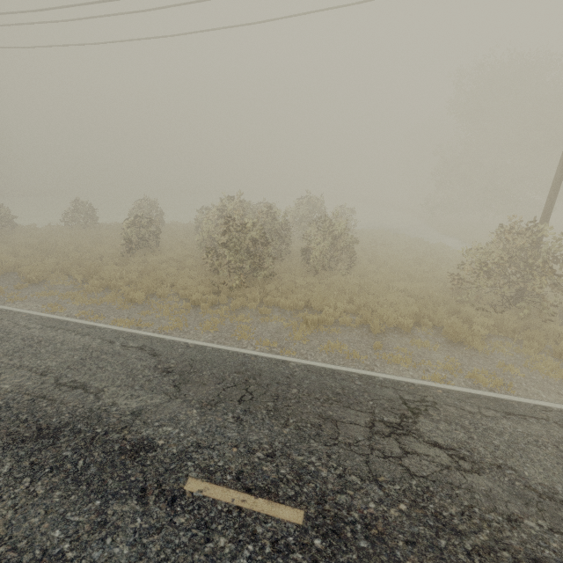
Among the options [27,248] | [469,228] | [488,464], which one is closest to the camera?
[488,464]

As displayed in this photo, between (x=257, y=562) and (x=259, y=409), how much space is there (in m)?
2.40

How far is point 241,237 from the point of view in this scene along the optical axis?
457 inches

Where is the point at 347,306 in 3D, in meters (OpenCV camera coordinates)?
(2.55, 0.98, 10.97)

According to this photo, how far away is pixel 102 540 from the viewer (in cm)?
352

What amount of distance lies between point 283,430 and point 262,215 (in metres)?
12.1

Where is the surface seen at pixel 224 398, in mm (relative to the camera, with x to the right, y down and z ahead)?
(-1186, 2436, 5883)

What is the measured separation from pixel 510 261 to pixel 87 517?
1368 centimetres

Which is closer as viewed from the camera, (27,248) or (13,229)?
(27,248)

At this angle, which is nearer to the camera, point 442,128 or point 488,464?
point 488,464

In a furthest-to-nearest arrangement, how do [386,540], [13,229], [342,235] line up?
[13,229] → [342,235] → [386,540]

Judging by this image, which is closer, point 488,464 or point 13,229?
point 488,464

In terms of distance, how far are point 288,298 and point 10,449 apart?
8021 millimetres

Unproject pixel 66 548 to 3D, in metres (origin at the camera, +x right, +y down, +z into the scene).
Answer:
(-2.63, 3.26, 3.44)

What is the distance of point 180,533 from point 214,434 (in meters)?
1.50

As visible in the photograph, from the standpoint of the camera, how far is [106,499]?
156 inches

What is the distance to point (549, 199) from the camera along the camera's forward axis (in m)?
10.0

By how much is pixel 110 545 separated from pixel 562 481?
663 centimetres

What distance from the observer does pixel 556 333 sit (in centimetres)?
913

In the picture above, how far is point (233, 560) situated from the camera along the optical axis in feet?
11.1

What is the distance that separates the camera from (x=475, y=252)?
38.2 feet
